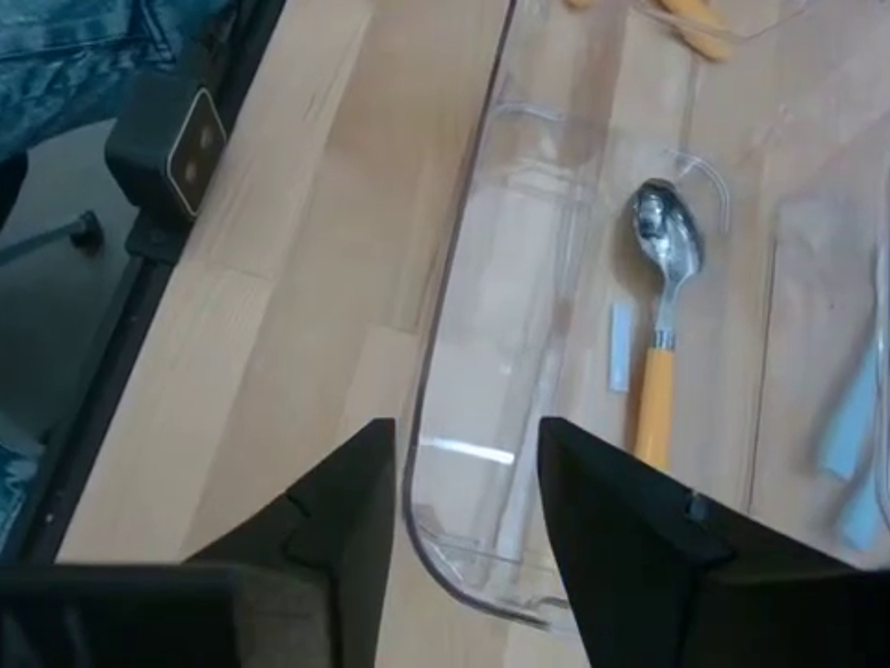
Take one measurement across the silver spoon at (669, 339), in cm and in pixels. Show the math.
Actual size ≈ 13.3 cm
Edge pixels: (668, 182), (670, 442)
Size in pixels = √((670 - 668)² + (442 - 182)²) = 260 px
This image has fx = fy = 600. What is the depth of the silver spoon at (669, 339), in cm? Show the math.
Depth = focal length · actual size / size in pixels = 600 · 13.3 / 260 = 30.7 cm
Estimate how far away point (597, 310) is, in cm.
29.5
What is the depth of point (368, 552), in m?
0.075
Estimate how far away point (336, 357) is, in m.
0.271
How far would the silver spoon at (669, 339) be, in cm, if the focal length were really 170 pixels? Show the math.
Depth = focal length · actual size / size in pixels = 170 · 13.3 / 260 = 8.7 cm
